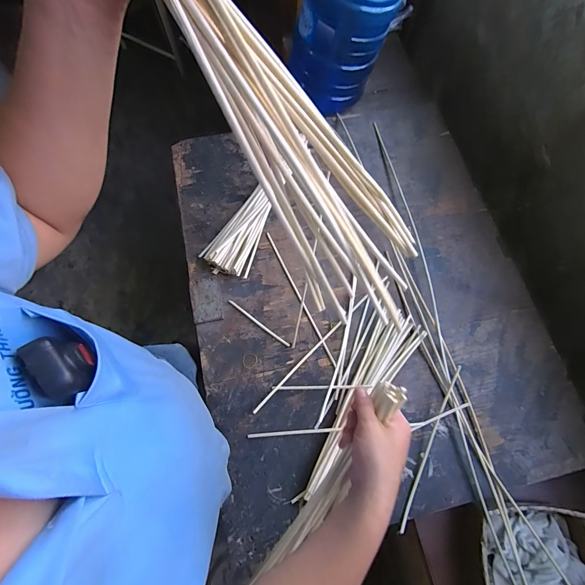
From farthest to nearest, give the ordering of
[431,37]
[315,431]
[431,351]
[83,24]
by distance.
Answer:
[431,37]
[431,351]
[315,431]
[83,24]

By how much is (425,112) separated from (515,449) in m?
1.030

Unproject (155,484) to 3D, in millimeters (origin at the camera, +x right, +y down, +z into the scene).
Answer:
(-130, 183, 305)

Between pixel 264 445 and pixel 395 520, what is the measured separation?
12.94 inches

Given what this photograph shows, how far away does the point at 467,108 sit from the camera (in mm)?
1057

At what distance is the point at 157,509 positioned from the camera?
0.292m

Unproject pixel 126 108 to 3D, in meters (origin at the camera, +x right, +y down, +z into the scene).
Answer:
(-0.903, -1.002, 1.746)

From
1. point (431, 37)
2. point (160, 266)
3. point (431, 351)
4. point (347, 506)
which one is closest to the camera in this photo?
point (347, 506)

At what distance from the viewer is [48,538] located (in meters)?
0.184

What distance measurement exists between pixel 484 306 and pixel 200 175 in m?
0.902

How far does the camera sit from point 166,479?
0.323 metres

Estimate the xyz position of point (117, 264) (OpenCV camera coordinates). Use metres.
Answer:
(-0.839, -0.132, 1.534)

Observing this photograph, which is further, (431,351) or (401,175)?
(401,175)

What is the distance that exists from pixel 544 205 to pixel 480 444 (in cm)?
64.1

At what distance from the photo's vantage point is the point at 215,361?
0.801 m

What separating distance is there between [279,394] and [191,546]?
0.458 m

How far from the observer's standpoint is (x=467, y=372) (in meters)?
0.811

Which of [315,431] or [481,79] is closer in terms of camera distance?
[315,431]

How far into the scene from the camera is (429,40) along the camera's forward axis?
1129 mm

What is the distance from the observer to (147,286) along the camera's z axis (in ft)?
4.979

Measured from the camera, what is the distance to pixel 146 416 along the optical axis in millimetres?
342

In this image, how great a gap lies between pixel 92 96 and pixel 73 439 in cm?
28.1

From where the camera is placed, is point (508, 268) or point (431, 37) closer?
point (508, 268)
